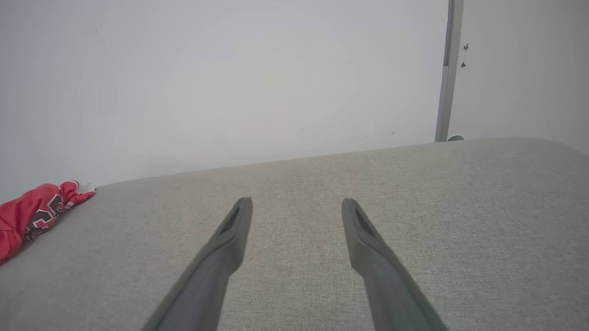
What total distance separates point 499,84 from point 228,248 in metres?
0.712

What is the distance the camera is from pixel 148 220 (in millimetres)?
350

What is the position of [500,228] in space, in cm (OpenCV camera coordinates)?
(20.0, 6.2, 21.6)

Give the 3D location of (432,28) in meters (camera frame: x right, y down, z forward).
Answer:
(0.276, -0.273, 0.448)

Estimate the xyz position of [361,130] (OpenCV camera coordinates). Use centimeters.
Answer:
(16.7, -8.5, 56.7)

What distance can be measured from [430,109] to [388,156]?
0.245 m

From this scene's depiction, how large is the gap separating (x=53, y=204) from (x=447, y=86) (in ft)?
2.849

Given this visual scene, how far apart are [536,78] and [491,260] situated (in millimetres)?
580

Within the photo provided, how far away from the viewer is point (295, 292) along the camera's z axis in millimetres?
205

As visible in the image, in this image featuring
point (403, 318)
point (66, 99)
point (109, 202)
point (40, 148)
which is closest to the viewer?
point (403, 318)

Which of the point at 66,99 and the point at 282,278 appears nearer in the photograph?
the point at 282,278

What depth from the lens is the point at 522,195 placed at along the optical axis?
0.248m

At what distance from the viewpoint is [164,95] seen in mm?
576

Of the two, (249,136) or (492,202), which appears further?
(249,136)

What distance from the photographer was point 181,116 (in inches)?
23.72

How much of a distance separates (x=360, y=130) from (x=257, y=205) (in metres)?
0.356

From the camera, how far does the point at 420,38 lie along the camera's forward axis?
18.04 inches

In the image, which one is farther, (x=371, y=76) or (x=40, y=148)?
(x=40, y=148)

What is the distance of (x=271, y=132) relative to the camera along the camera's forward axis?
59.7 cm

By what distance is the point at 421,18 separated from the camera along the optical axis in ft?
1.448

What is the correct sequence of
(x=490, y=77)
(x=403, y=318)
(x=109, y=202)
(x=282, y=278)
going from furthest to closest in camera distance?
(x=490, y=77), (x=109, y=202), (x=282, y=278), (x=403, y=318)

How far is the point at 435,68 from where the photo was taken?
0.483 meters

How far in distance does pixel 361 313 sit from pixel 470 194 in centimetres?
19.1
